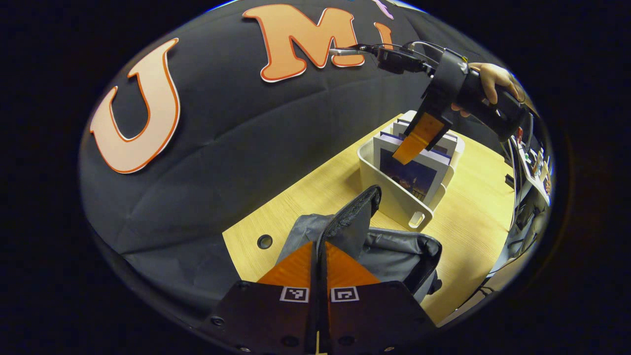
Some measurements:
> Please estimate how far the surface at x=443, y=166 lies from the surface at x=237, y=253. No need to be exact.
Roughly 0.61 metres.
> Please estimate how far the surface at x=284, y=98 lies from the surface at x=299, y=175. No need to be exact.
Roughly 0.32 metres.
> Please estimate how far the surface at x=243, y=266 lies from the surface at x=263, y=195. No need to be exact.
Roughly 0.28 metres.
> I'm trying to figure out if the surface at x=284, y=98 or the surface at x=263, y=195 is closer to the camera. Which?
The surface at x=284, y=98.
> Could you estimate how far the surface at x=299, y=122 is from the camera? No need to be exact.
Roughly 0.41 metres.
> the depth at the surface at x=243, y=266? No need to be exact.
Roughly 0.39 metres.
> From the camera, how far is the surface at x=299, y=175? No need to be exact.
Roughly 0.58 metres.
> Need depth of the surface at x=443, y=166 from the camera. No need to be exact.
Roughly 0.20 metres.
